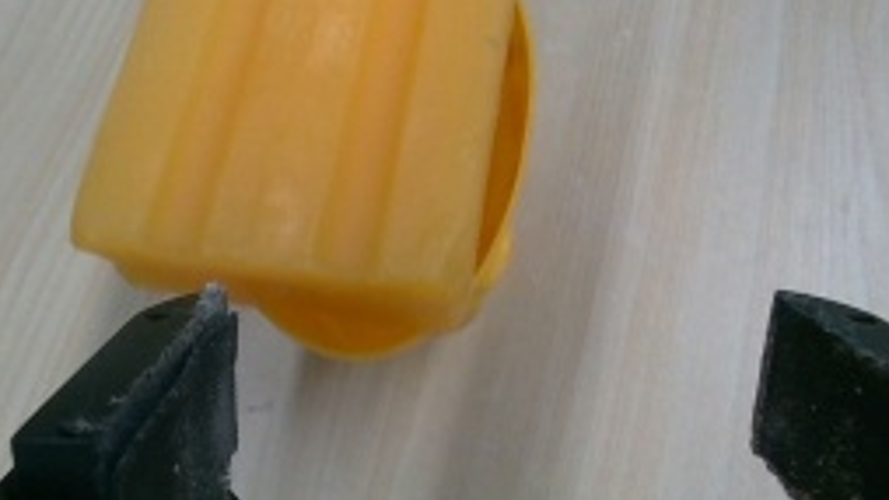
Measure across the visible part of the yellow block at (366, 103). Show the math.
Real size ≈ 8.0 cm
Endpoints: (126, 66), (524, 128)
Apparent size = √((524 - 126)² + (128 - 66)²) = 403 px
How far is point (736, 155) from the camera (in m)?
0.222
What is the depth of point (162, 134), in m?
0.136
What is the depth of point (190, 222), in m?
0.132
